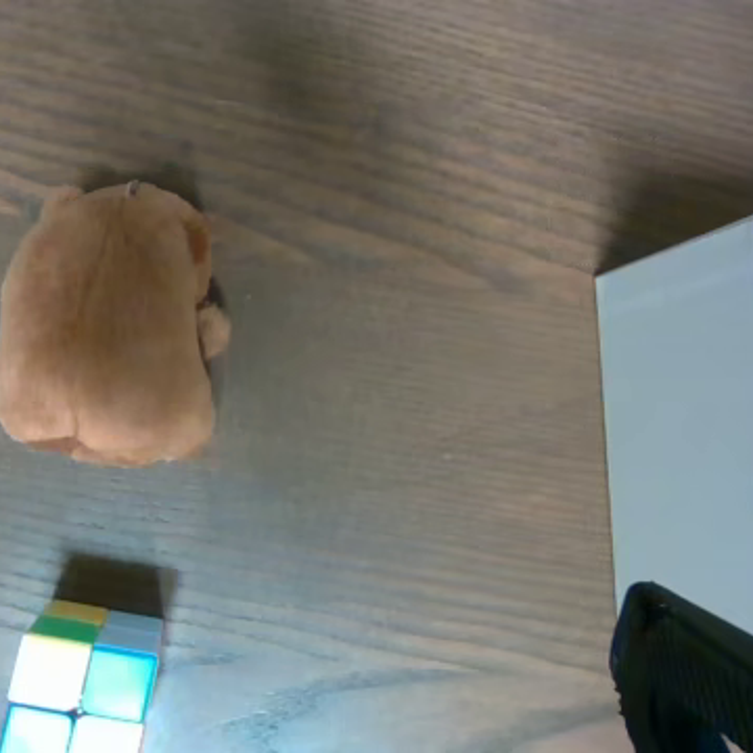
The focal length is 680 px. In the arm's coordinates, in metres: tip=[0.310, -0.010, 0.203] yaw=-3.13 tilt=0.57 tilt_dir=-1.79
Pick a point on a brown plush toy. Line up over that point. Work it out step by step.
Brown plush toy: at (113, 331)
Spot straight below the gripper: (212, 500)
Error right in the picture ≈ -0.037 m
Error up in the picture ≈ 0.061 m
Picture right, in the arm's axes = (cos(yaw), sin(yaw)) = (cos(-3.13), sin(-3.13)) = (-1.000, -0.012)
Picture up, in the arm's axes = (-sin(yaw), cos(yaw)) = (0.012, -1.000)
Move = error right · picture right + error up · picture up = -0.037 · (-1.000, -0.012) + 0.061 · (0.012, -1.000) = (0.038, -0.061) m
New position = tip + move = (0.310, -0.010) + (0.038, -0.061) = (0.348, -0.071) m
Distance to move = √(0.038² + (-0.061)²) = 0.072 m
Lined up before the move (within 0.02 m)? 0.072 ≥ 0.02, so no
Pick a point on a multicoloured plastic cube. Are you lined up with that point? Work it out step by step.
Multicoloured plastic cube: at (90, 651)
Spot straight below the gripper: (212, 500)
Error right in the picture ≈ -0.047 m
Error up in the picture ≈ -0.053 m
Picture right, in the arm's axes = (cos(yaw), sin(yaw)) = (cos(-3.13), sin(-3.13)) = (-1.000, -0.012)
Picture up, in the arm's axes = (-sin(yaw), cos(yaw)) = (0.012, -1.000)
Move = error right · picture right + error up · picture up = -0.047 · (-1.000, -0.012) + (-0.053) · (0.012, -1.000) = (0.046, 0.054) m
New position = tip + move = (0.310, -0.010) + (0.046, 0.054) = (0.356, 0.044) m
Distance to move = √(0.046² + 0.054²) = 0.071 m
Lined up (within 0.02 m)? 0.071 ≥ 0.02, so no
